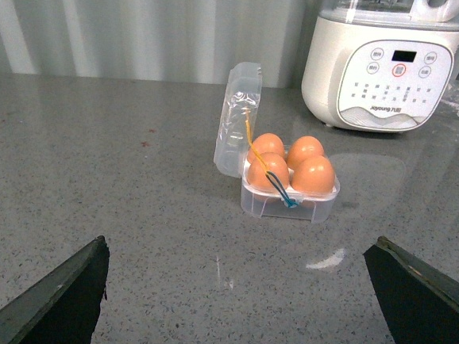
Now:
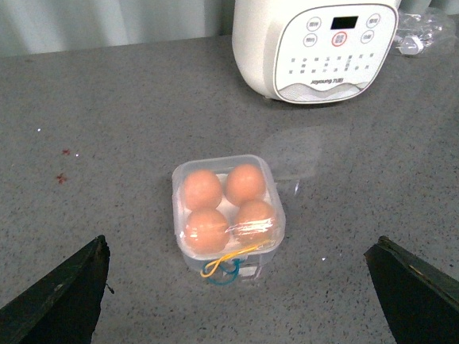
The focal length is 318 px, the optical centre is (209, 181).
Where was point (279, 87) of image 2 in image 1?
[341, 108]
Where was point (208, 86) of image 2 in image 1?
[276, 113]
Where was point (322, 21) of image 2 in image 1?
[385, 52]
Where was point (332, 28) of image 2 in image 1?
[393, 59]
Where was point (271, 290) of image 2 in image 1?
[321, 240]
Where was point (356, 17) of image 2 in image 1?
[414, 53]
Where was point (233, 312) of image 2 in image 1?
[283, 248]
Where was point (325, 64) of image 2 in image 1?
[385, 92]
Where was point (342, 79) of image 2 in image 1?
[400, 109]
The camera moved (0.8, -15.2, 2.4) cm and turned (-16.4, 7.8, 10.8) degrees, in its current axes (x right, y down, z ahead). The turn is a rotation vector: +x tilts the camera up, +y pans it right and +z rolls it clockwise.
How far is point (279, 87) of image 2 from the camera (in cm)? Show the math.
Match in image 1: (341, 108)
Lens distortion: small
Corrected for the turn = (341, 108) rotated by (16.4, -7.8, -10.8) degrees = (280, -14)
Parallax in y = -14 - 87 = -101 px
Pixels from centre = -14 - 181 = -195 px
Depth = (focal length * move down - pixels from centre * move ahead) / parallax = (318 * (-15.2) - (-195) * 2.4) / (-101) = (-4833.6 - (-468)) / (-101) = -4365.6 / (-101) = 43.2 cm
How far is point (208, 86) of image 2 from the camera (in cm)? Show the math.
Match in image 1: (276, 113)
Lens distortion: small
Corrected for the turn = (276, 113) rotated by (16.4, -7.8, -10.8) degrees = (213, 2)
Parallax in y = 2 - 86 = -84 px
Pixels from centre = 2 - 181 = -179 px
Depth = (focal length * move down - pixels from centre * move ahead) / parallax = (318 * (-15.2) - (-179) * 2.4) / (-84) = (-4833.6 - (-429.6)) / (-84) = -4404 / (-84) = 52.4 cm
